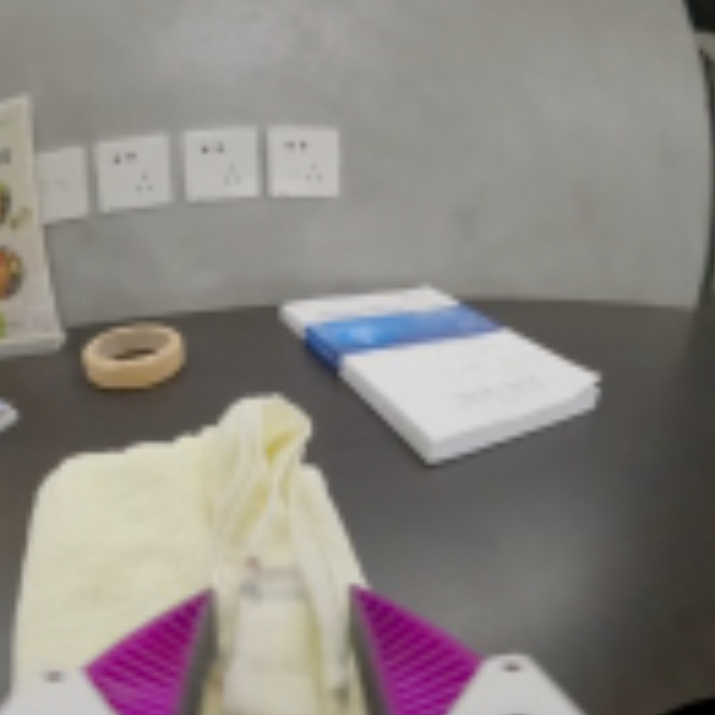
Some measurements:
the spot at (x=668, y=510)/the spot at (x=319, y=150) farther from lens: The spot at (x=319, y=150).
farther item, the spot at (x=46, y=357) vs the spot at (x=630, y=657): The spot at (x=46, y=357).
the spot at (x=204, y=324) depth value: 0.55m.
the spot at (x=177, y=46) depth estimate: 0.45m.
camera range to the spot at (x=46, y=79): 0.41m.
